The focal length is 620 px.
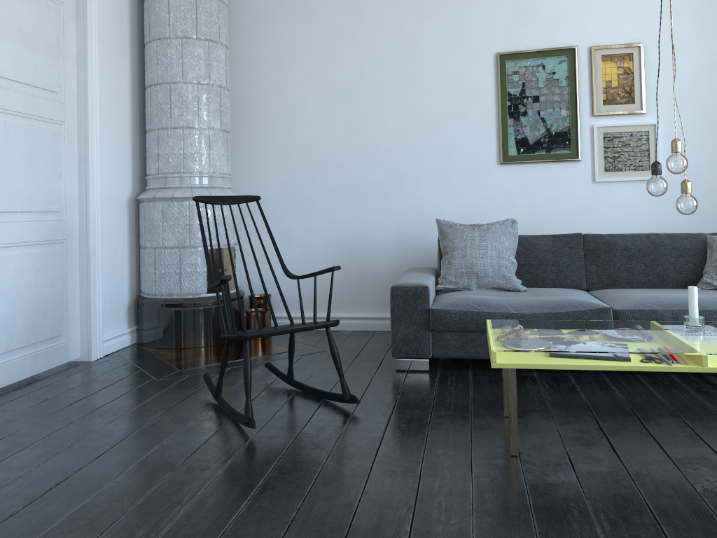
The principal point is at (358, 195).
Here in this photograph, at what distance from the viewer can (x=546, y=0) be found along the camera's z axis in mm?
4452

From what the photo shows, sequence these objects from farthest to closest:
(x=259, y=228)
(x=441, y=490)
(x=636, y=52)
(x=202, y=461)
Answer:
1. (x=259, y=228)
2. (x=636, y=52)
3. (x=202, y=461)
4. (x=441, y=490)

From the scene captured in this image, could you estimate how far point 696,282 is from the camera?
3822 millimetres

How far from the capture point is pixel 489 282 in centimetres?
379

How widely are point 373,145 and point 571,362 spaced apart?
2749 mm

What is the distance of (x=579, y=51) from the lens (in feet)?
14.5

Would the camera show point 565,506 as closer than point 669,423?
Yes

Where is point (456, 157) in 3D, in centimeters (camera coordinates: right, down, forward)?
(72, -28, 454)

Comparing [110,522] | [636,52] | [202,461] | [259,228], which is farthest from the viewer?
[259,228]

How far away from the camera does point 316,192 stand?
186 inches

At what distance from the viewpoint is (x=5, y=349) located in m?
3.25

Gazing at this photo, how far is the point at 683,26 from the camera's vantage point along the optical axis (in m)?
4.29

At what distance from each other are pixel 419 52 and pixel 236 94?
4.82ft

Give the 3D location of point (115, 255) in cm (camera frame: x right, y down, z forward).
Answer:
(-165, 41, 420)

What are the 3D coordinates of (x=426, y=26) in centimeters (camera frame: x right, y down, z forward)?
(51, -126, 460)

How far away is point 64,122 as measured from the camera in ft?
12.4

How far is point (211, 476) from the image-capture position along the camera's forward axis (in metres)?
2.13

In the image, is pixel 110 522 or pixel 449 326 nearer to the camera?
pixel 110 522

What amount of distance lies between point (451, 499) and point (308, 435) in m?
0.76

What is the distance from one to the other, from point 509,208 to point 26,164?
3134mm

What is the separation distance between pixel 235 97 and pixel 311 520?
3.60 meters

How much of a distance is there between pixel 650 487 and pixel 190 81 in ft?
11.7

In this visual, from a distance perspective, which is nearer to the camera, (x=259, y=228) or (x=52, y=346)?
(x=52, y=346)
